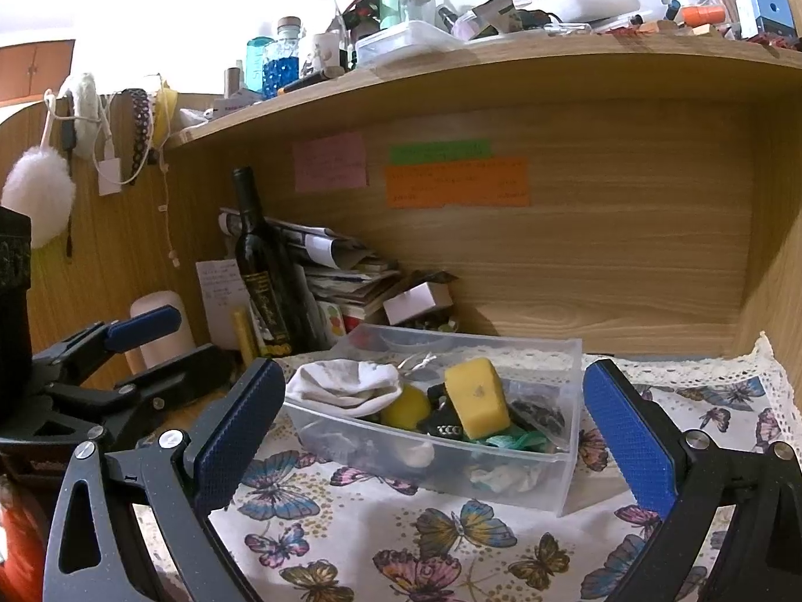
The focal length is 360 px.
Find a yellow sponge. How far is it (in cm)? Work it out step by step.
Position in the image: (476, 395)
Edge pixels: (453, 408), (504, 390)
Span in pixels = sqrt((504 - 453)^2 + (408 - 390)^2) = 54 px
True span: about 4.0 cm
Distance = focal length * true span / span in pixels = 360 * 4.0 / 54 = 26.7 cm
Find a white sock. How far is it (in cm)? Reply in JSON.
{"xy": [342, 381], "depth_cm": 29.6}
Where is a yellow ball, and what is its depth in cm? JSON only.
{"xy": [405, 408], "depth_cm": 31.4}
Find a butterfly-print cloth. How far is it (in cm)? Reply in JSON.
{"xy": [431, 563], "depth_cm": 19.0}
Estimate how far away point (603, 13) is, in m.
0.22
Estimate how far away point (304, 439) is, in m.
0.30
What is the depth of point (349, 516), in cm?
23.5
